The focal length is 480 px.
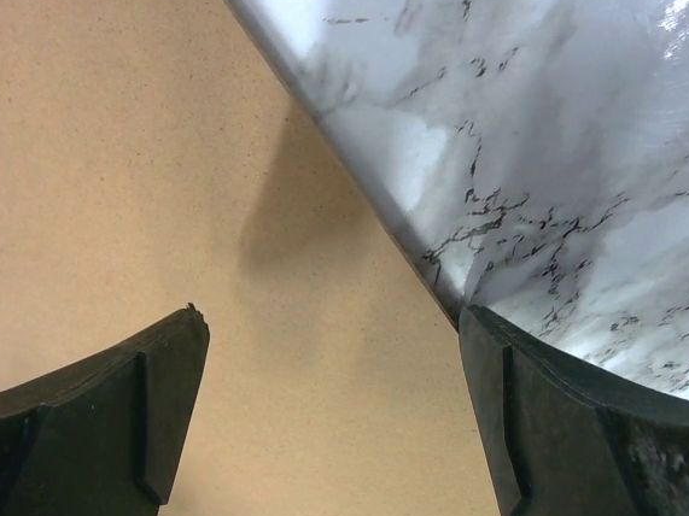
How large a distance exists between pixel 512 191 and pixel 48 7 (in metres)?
0.15

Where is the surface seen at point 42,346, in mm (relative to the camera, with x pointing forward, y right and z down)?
(268, -171, 50)

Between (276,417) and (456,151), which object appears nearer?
(456,151)

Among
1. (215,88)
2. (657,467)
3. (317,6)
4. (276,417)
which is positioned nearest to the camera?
(657,467)

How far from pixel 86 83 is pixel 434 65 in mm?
117

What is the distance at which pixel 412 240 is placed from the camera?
0.486ft

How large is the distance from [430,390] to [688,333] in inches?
3.32

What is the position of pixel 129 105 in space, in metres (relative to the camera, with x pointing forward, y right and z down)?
(0.157, -0.071, -0.051)

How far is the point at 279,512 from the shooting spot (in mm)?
267

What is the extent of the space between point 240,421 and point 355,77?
0.18m

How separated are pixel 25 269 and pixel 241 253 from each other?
0.13m

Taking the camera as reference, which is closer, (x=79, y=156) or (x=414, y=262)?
(x=414, y=262)

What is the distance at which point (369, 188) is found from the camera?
143mm

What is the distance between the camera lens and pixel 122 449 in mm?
96

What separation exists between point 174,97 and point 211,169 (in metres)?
0.03

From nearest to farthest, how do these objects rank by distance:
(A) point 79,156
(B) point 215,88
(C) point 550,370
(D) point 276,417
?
(C) point 550,370 → (B) point 215,88 → (A) point 79,156 → (D) point 276,417

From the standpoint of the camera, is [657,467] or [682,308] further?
[682,308]

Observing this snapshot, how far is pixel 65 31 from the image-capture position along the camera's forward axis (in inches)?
5.89

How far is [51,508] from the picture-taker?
0.242 ft

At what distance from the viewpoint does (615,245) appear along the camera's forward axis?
12.8 cm

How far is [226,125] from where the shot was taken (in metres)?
0.15

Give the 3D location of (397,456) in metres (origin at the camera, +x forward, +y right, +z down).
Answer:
(0.203, 0.023, 0.085)

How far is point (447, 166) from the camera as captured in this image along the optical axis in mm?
131
